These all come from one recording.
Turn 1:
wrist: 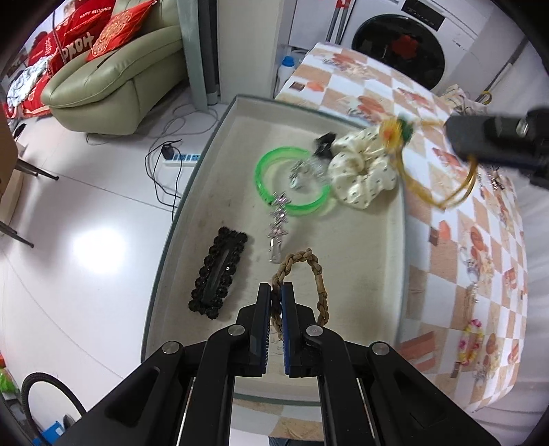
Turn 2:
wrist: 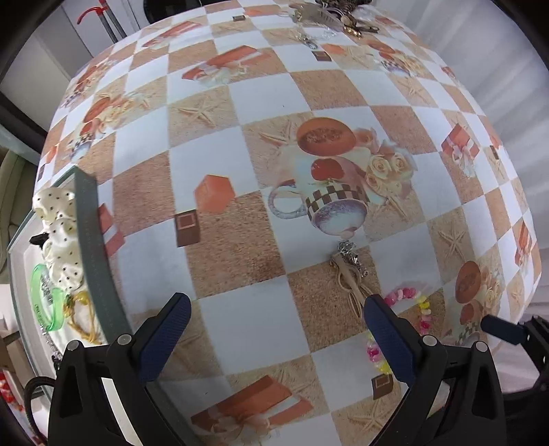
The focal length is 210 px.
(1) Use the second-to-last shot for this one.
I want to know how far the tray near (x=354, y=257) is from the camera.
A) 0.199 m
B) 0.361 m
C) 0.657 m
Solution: A
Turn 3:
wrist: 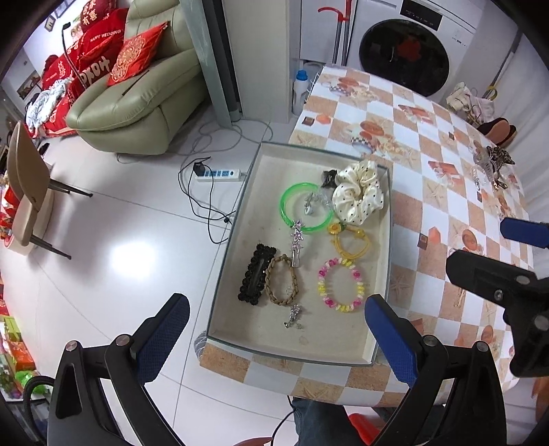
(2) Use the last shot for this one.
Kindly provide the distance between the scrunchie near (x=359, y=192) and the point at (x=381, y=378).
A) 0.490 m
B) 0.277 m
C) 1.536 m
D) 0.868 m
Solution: B
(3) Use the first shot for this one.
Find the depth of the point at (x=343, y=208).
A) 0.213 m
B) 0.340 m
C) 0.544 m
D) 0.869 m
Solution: A
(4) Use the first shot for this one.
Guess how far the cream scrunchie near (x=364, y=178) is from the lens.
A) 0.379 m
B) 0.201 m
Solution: B
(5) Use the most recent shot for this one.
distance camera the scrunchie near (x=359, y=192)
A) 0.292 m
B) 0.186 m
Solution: A
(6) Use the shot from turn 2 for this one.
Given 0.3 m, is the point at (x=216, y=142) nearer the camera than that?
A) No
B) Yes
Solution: B
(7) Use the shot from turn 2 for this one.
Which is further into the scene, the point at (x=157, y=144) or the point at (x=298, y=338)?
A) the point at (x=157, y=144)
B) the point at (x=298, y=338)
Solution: A
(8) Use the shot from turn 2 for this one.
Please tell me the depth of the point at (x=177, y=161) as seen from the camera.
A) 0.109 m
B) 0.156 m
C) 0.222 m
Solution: B
